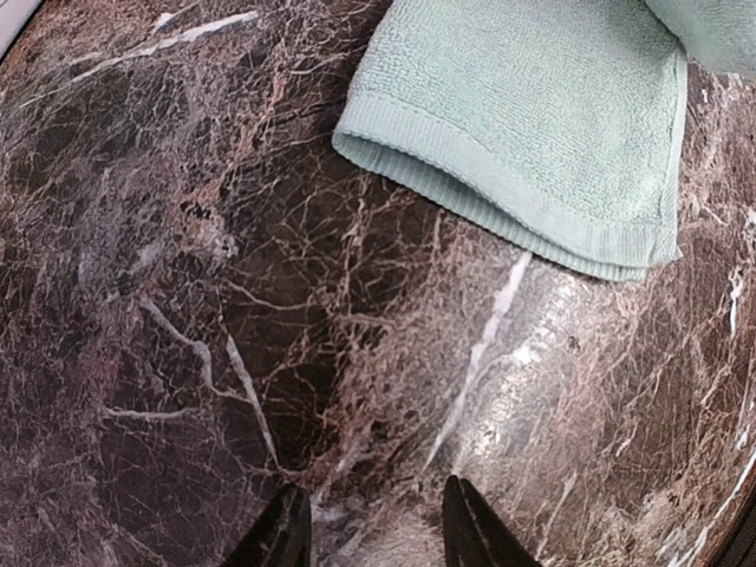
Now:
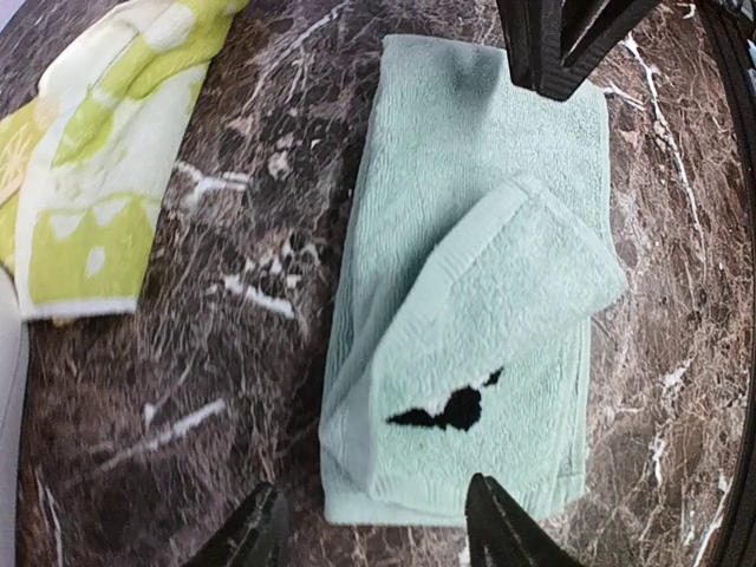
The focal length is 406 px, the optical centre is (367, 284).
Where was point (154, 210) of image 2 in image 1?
out of view
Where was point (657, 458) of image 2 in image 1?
[734, 298]
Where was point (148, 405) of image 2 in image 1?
[165, 14]
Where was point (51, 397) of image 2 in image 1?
[59, 16]
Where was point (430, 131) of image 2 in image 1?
out of view
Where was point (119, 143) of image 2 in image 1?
out of view
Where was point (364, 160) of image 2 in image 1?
out of view
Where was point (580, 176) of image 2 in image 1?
out of view
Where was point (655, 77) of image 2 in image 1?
out of view
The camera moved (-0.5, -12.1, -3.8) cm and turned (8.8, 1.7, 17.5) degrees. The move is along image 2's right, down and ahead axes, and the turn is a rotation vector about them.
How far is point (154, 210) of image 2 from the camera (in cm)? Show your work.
Same point in image 1: out of view, so can't triangulate
Depth by eye: about 18.4 cm
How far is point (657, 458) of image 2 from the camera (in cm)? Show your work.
Same point in image 1: (734, 298)
Lens distortion: too large to triangulate
Depth by eye: about 17.4 cm
